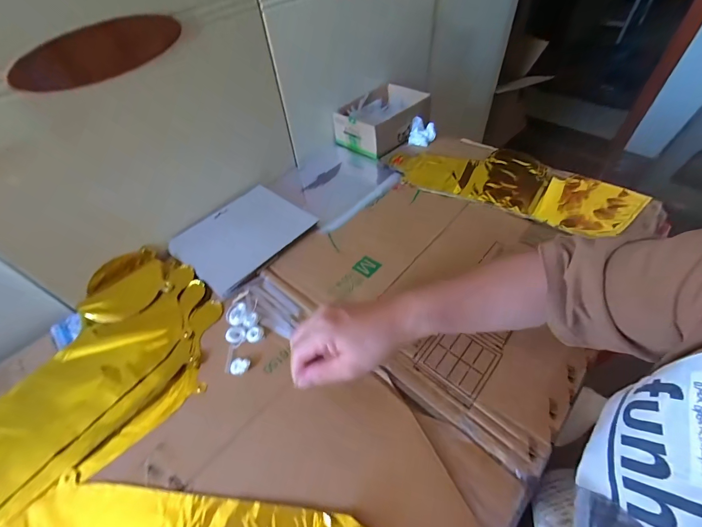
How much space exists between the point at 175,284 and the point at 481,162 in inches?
23.90

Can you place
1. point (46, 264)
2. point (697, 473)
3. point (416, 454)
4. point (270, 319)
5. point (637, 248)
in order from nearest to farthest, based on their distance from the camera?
point (697, 473)
point (637, 248)
point (416, 454)
point (270, 319)
point (46, 264)

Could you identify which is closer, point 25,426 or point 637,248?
point 637,248

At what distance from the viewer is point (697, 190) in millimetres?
1513

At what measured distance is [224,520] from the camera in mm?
297

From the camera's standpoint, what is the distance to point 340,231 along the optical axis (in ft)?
1.761

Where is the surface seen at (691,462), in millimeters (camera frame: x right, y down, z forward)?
(204, 119, 192)

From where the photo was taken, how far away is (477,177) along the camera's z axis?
0.632 meters

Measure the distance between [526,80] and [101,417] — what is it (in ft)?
6.156

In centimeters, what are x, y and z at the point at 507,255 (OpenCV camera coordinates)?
(24.3, -1.3, 49.9)

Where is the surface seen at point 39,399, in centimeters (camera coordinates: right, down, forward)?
(-37.6, 16.4, 38.7)

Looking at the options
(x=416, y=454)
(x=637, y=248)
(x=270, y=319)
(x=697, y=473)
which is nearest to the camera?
(x=697, y=473)

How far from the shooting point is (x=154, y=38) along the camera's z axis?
0.383 meters

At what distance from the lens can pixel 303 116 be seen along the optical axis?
3.371 ft

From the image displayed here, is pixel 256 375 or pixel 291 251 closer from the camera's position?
pixel 256 375

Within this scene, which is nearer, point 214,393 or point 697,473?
point 697,473

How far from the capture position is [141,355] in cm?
41.8

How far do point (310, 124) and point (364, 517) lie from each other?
104.2cm

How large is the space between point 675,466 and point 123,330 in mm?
581

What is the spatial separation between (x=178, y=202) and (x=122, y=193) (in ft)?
0.316

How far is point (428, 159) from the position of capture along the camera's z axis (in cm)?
66.9

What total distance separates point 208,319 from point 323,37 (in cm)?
66.0

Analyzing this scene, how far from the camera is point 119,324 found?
45.6 centimetres
